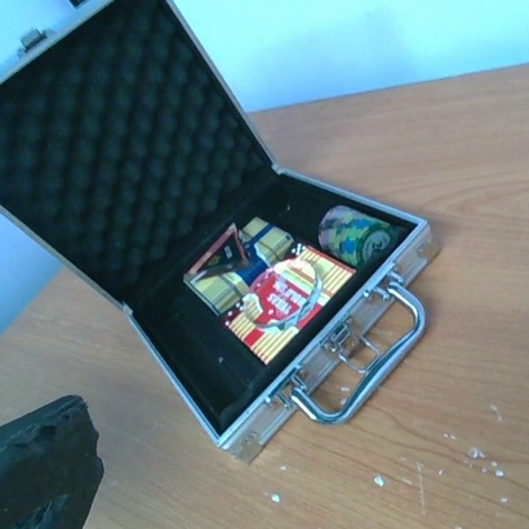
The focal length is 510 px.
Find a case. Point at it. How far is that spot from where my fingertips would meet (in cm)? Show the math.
Where the fingertips would meet: pixel (342, 427), depth ≈ 9.6 cm
Case: pixel (107, 141), depth ≈ 39.4 cm
Ahead = object depth - fingertip depth = 39.4 - 9.6 = 29.8 cm
Right of the fingertips ≈ -18.0 cm
Down from the fingertips ≈ -12.2 cm
Distance = √(ahead² + right² + down²) = √(29.8² + (-18.0)² + (-12.2)²) = 36.9 cm
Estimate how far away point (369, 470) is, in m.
0.288
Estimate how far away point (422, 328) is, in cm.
32.8
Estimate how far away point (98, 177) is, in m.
0.398
